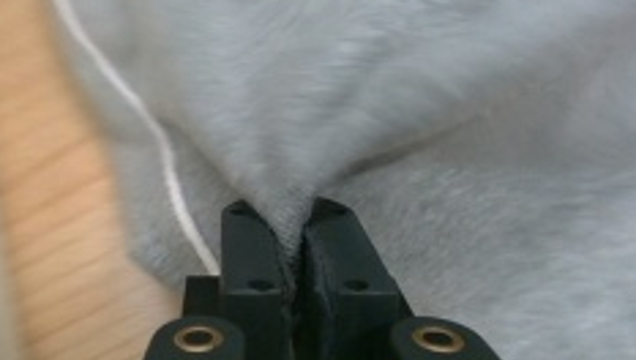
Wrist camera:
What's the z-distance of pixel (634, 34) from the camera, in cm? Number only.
16.8
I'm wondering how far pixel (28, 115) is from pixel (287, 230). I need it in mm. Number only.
120
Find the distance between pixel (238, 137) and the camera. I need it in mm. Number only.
134
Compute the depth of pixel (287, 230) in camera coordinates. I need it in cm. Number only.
10.5
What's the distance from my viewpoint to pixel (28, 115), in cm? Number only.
18.1
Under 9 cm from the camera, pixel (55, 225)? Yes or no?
No
